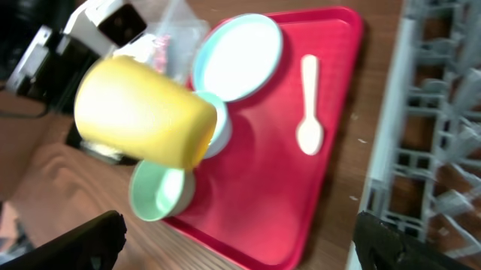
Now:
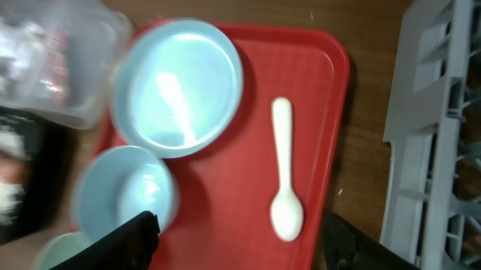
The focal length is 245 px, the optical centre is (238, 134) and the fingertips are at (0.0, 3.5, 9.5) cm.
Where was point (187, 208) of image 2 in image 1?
[236, 139]
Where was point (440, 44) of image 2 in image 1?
out of view
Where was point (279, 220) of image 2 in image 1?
[304, 139]
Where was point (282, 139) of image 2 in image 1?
[310, 83]
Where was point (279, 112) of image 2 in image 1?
[308, 66]
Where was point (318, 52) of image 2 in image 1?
[339, 21]
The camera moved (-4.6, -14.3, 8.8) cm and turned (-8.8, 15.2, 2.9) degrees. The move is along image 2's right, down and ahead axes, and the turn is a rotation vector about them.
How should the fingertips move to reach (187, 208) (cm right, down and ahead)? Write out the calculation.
Same point in image 1: (236, 139)
Lens distortion: small
Without the rotation = (236, 139) rotated by (8.8, -15.2, -2.9) degrees = (168, 102)
Parallax in y = 102 - 208 = -106 px
Pixels from centre = 102 - 134 = -32 px
Depth = (focal length × move down - pixels from centre × move ahead) / parallax = (245 × (-14.3) - (-32) × 8.8) / (-106) = (-3503.5 - (-281.6)) / (-106) = -3221.9 / (-106) = 30.4 cm
Right of the camera = (x - centre x) × depth / focal length = (187 - 238) × 30.4 / 245 = -6.3 cm
Down from the camera = (y - centre y) × depth / focal length = (208 - 134) × 30.4 / 245 = 9.2 cm
From the fingertips = (right, down, depth) - fingertips = (-6.3, 9.2, 30.4) - (0.0, 3.5, 9.5) = (-6.3, 5.7, 20.9) cm
Between the fingers? no
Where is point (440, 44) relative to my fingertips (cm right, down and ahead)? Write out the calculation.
Same point in image 1: out of view, so can't triangulate
Depth by eye ≈ 17.6 cm
Right of the camera ≈ 14.8 cm
Down from the camera ≈ -6.6 cm
From the fingertips = (right, down, depth) - fingertips = (14.8, -6.6, 17.6) - (0.0, 3.5, 9.5) = (14.8, -10.1, 8.1) cm
Between the fingers? no
